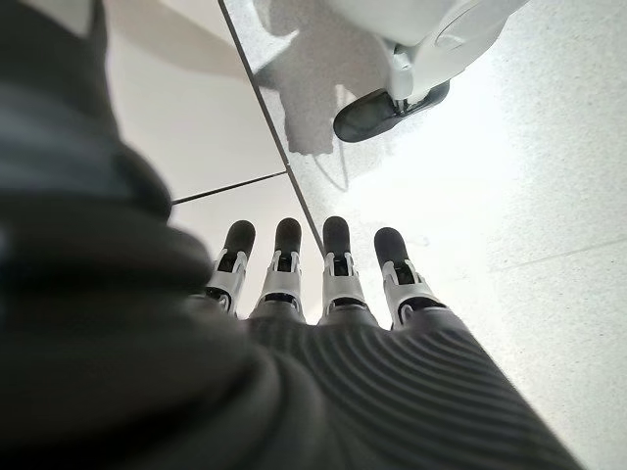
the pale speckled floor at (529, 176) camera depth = 432 millimeters
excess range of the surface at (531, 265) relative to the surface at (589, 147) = 62 millimeters
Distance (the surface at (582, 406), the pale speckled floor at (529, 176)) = 413 millimeters
